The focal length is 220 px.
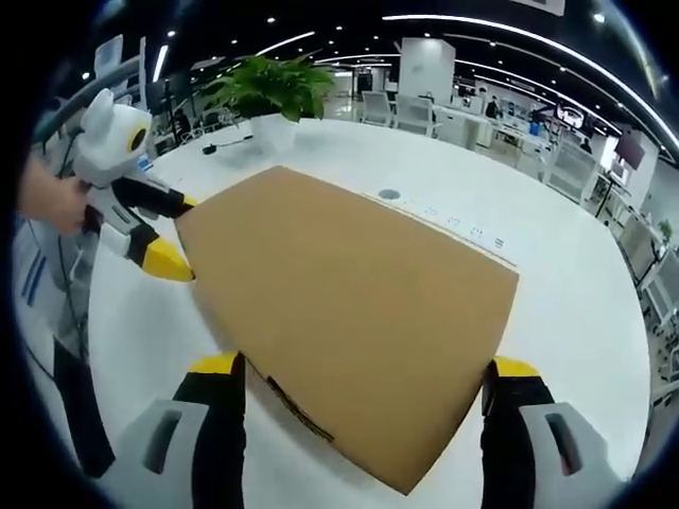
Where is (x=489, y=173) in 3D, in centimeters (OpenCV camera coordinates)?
(39.5, -25.2, 54.4)

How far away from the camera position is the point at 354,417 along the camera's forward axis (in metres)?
0.08

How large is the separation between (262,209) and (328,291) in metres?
0.11

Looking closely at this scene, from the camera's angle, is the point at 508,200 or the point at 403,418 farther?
the point at 508,200

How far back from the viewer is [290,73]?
0.42m

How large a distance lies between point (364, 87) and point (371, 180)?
5938 mm

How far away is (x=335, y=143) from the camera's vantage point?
2.151 ft

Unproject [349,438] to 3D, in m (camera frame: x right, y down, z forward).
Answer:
(-0.003, 0.074, 0.070)

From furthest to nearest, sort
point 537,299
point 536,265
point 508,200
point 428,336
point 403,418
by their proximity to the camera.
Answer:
point 508,200
point 536,265
point 537,299
point 428,336
point 403,418

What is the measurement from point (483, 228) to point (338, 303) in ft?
1.04

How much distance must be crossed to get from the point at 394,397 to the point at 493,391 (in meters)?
0.04

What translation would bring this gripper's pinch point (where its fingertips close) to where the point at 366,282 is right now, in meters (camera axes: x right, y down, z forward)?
(-0.005, -0.041, 0.001)

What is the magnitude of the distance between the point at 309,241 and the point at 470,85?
6.19 meters

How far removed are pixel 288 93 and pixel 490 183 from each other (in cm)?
58.7

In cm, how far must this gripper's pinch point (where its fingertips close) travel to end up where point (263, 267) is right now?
8.8

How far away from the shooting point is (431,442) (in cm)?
6.5

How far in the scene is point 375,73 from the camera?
4199 mm

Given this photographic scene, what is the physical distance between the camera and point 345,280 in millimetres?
130

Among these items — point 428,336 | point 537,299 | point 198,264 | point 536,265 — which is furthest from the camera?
point 536,265

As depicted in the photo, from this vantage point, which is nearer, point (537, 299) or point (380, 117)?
point (537, 299)

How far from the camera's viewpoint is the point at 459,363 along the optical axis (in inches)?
3.56

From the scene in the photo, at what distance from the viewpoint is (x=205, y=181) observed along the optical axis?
473mm

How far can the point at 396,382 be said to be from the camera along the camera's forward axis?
0.09m

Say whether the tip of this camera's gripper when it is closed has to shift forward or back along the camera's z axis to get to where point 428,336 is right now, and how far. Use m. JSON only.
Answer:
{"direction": "back", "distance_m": 0.025}

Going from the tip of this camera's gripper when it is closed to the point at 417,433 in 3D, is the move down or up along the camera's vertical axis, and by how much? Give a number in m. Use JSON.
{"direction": "down", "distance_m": 0.017}

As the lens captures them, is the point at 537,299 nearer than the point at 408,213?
Yes

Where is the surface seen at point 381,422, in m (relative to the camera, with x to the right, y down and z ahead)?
(0.010, 0.068, 0.075)
